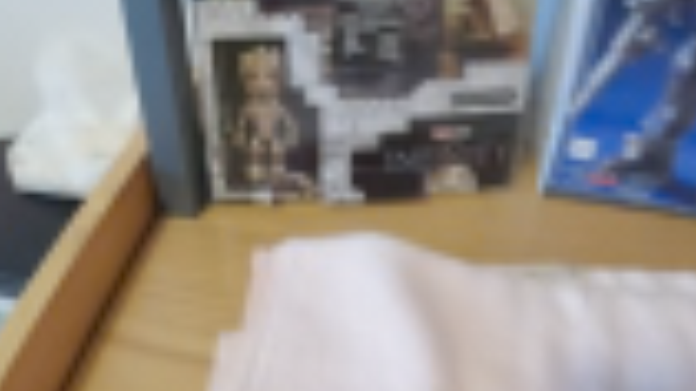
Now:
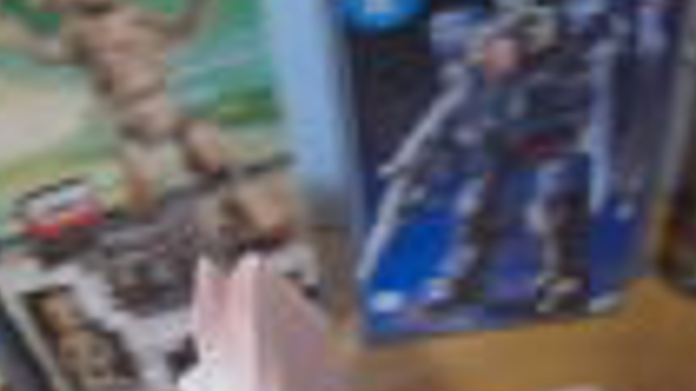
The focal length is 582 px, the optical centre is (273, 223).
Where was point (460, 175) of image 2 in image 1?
[688, 28]
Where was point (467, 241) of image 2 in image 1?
[673, 100]
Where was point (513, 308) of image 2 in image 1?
[684, 191]
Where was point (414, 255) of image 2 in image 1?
[625, 99]
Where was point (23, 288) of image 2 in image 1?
[225, 33]
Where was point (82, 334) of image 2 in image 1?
[274, 104]
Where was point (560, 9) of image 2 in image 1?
out of view
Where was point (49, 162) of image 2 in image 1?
out of view
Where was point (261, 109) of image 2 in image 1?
out of view
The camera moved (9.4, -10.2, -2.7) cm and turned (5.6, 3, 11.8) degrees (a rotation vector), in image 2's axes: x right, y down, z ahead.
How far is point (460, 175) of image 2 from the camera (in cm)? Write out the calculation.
Same point in image 1: (688, 28)
Lens distortion: too large to triangulate
Depth ≈ 30.0 cm
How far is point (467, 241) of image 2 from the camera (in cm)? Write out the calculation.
Same point in image 1: (673, 100)
Lens distortion: too large to triangulate
Depth ≈ 33.1 cm
